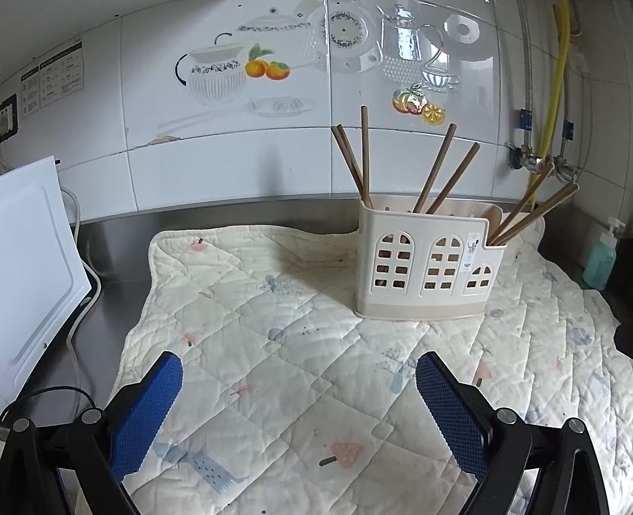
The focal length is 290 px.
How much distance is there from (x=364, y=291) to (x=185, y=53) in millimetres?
431

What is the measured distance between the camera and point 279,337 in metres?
0.325

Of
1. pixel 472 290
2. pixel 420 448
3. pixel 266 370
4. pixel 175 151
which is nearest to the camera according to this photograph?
pixel 420 448

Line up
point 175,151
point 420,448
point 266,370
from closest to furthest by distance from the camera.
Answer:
1. point 420,448
2. point 266,370
3. point 175,151

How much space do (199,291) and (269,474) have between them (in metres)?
0.293

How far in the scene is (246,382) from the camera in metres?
0.265

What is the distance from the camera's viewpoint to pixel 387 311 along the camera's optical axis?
0.354 metres

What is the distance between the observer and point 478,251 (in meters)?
0.310

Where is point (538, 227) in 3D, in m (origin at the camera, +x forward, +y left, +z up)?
(0.504, -0.492, 0.072)

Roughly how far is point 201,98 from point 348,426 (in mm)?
457

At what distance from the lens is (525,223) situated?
28.0 cm

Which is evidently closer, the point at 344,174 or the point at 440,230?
the point at 440,230

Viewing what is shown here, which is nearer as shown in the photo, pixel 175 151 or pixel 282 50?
pixel 282 50

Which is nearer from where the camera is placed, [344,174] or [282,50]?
[282,50]

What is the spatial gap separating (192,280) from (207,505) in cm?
33.9

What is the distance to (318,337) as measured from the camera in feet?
1.072

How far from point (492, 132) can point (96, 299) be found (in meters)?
0.781

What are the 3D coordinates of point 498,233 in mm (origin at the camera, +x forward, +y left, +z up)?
(312, -228, 32)

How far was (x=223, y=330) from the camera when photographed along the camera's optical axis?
1.096 ft

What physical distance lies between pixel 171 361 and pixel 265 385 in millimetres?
189

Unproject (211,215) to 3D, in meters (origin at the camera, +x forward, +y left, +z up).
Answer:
(0.426, 0.161, 0.067)

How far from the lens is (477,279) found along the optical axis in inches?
13.03

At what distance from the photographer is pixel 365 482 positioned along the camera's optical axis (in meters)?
0.173
